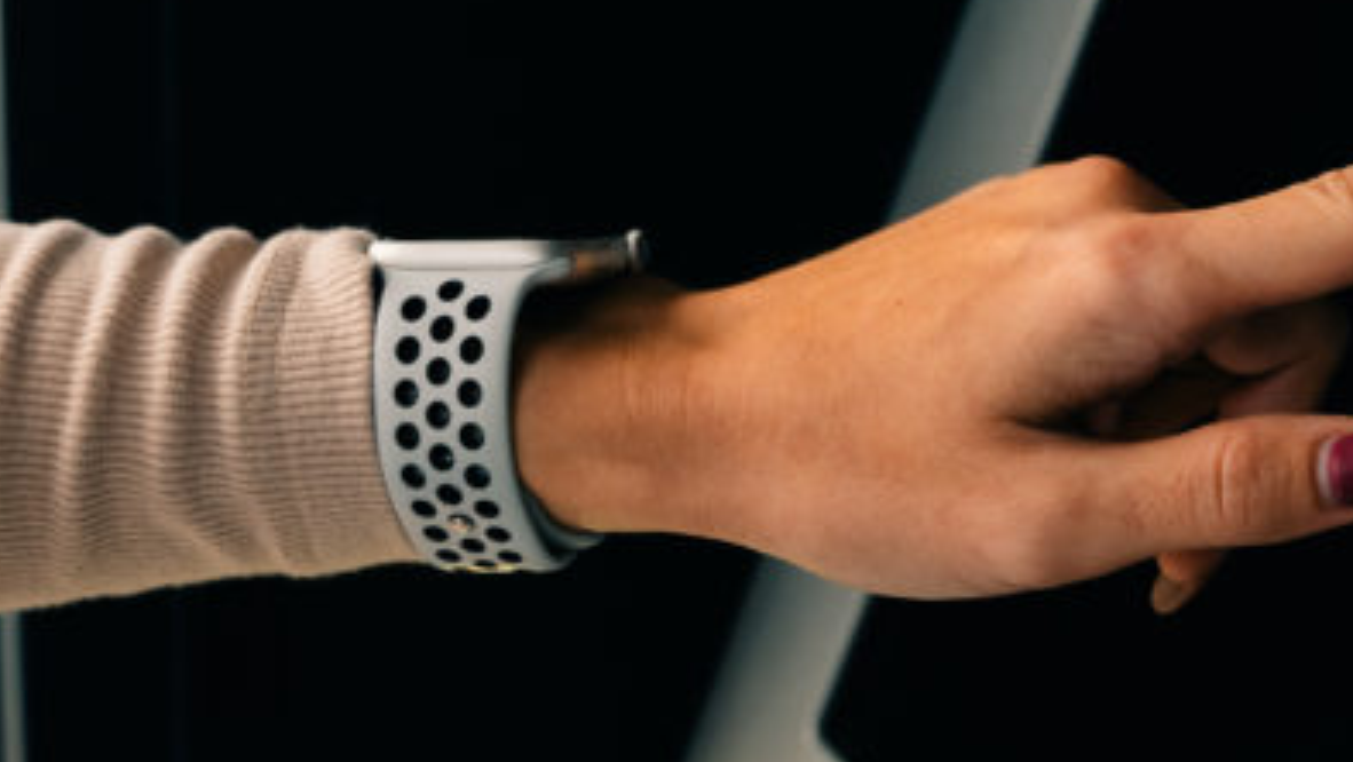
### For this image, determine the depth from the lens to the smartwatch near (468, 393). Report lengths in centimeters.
50.8

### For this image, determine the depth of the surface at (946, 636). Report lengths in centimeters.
55.4

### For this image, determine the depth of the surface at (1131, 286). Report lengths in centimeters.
43.8

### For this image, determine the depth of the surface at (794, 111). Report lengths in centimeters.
61.7

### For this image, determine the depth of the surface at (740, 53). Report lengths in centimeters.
61.1

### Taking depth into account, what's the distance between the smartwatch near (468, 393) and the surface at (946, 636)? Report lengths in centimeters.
9.6

